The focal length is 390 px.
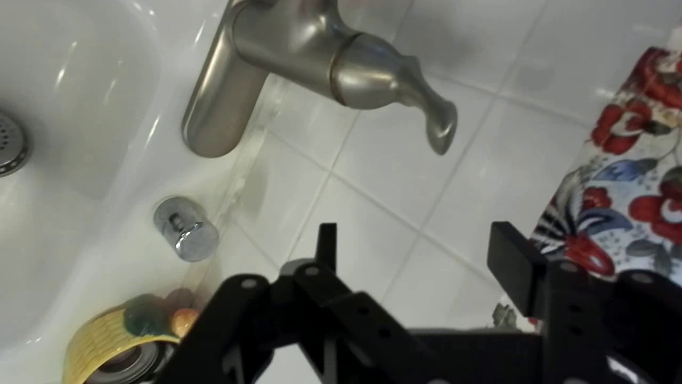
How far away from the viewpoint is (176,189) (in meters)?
0.393

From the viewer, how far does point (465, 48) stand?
29.2 cm

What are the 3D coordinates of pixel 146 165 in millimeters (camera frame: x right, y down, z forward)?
(-184, -27, 365)

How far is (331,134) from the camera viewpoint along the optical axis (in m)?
0.371

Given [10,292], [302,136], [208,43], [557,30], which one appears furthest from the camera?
[10,292]

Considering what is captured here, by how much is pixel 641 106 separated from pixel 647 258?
5.9 cm

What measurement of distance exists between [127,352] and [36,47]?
13.56 inches

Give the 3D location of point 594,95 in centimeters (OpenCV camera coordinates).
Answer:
(14.9, -5.9, 23.3)

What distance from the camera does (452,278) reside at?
275mm

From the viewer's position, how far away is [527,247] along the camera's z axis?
0.138 meters

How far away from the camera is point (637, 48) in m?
0.222

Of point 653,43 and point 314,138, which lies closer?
point 653,43

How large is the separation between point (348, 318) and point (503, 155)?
209 mm

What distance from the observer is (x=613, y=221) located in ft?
0.496

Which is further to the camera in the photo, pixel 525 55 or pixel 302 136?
pixel 302 136

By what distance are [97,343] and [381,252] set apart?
30.1cm

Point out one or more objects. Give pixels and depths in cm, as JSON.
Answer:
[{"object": "short chrome cylinder", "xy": [187, 229], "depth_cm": 35.8}]

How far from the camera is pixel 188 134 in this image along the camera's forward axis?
1.221ft
